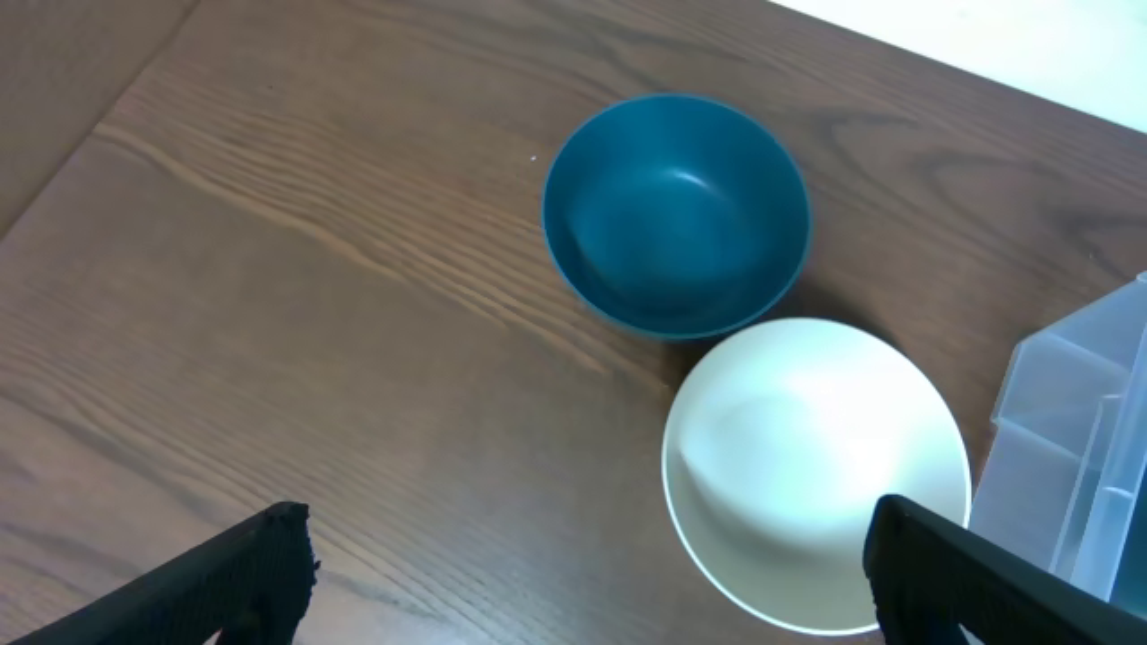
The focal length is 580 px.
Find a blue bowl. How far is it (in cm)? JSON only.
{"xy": [674, 199], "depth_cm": 43.3}
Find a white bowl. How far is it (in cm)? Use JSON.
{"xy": [810, 429], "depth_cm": 38.4}
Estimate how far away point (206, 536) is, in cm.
36.9
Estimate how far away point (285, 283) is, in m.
0.420
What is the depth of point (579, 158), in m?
0.392
